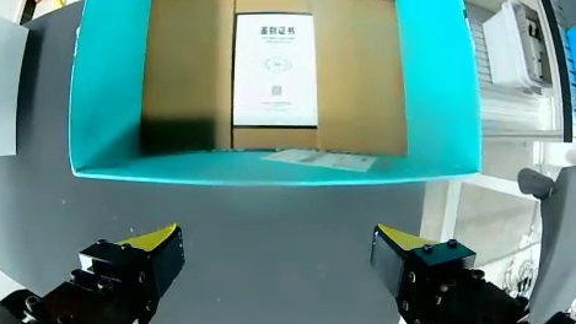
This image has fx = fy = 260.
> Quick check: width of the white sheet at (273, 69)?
4.4 inches.
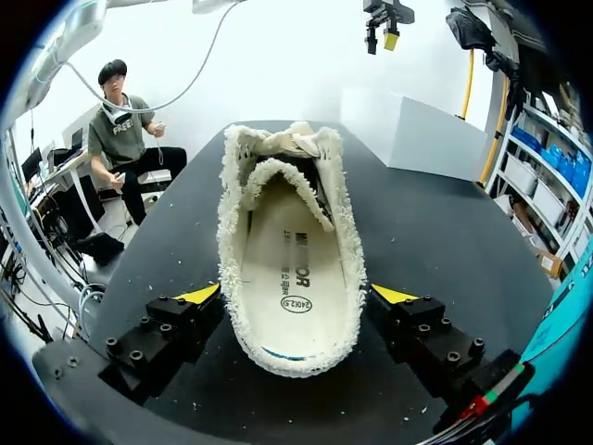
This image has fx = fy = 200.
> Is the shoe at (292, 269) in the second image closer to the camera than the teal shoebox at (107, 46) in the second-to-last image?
Yep.
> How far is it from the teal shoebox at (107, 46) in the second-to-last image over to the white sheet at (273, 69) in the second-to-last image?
8.7 inches.
